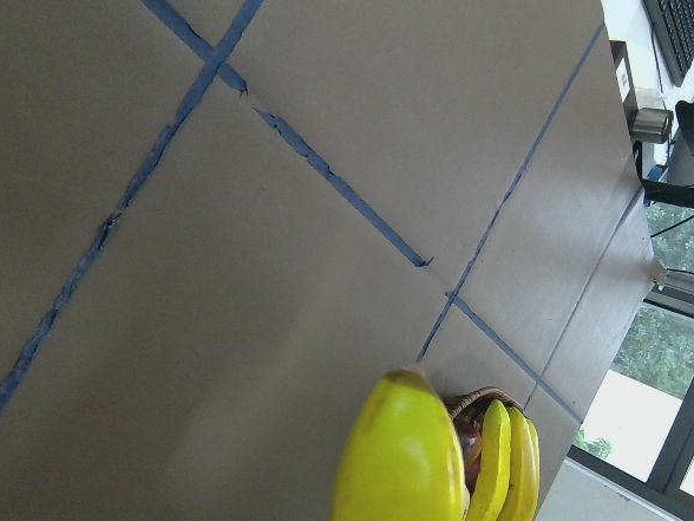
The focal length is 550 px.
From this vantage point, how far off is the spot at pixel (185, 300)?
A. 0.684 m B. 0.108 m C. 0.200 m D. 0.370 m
D
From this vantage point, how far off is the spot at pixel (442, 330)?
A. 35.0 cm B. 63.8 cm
B
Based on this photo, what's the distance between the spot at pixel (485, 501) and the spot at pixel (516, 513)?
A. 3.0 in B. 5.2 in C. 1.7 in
C
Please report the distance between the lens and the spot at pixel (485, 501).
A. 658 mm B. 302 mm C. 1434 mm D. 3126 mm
A
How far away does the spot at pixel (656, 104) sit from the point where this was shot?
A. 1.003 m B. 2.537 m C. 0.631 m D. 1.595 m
A
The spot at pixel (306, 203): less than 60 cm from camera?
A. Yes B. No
A
